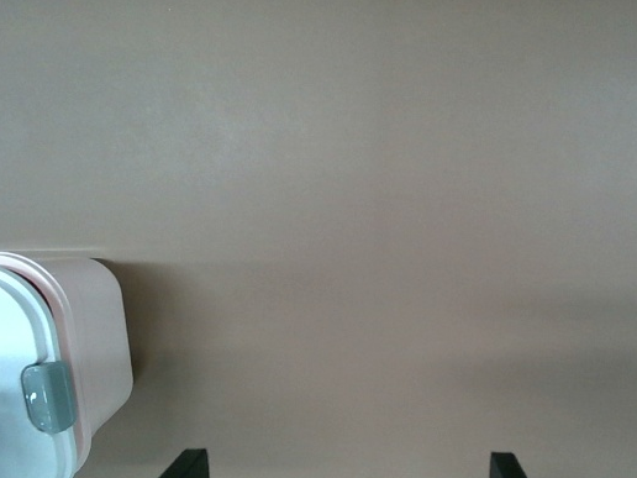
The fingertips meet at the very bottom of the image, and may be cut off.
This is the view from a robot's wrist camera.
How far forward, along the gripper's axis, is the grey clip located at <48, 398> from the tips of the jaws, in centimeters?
26.9cm.
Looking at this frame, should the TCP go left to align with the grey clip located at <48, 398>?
Yep.
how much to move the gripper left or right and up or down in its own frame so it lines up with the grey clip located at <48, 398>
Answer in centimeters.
29.8cm left, 7.1cm down.
